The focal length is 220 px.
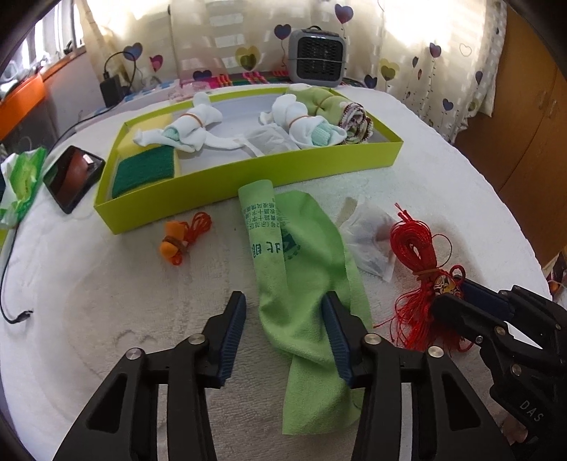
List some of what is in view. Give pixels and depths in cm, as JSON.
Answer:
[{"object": "striped knitted roll", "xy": [356, 121], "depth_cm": 18.5}, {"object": "shallow lime-green cardboard tray", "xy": [248, 177], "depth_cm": 15.1}, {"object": "crumpled white pouch", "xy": [369, 238], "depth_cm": 14.4}, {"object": "small orange tassel charm", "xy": [175, 245], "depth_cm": 12.4}, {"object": "long light-green microfibre cloth", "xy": [294, 284], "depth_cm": 12.4}, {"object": "white terry cloth-covered table", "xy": [106, 319], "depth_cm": 10.4}]

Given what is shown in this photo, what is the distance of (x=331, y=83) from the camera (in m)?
0.363

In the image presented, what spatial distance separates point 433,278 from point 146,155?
229 mm

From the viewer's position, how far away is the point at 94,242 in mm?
134

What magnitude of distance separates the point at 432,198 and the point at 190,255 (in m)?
0.232

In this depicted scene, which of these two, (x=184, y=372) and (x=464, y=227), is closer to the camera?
(x=184, y=372)

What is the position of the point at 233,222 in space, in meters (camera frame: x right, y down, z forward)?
(-0.035, -0.013, 0.154)

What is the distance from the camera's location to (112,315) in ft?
0.349

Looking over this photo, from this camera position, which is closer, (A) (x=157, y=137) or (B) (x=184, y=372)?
(B) (x=184, y=372)

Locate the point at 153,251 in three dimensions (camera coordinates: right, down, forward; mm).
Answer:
(-92, 7, 136)

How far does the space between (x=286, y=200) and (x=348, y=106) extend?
0.118 m

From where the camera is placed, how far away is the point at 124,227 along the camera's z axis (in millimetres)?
135

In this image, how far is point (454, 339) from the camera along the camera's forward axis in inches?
4.09

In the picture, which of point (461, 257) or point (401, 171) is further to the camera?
point (401, 171)

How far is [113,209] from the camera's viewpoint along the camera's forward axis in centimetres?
11.8

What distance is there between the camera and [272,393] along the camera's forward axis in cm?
9.5

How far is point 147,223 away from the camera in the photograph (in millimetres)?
143

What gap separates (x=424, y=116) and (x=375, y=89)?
1.249ft
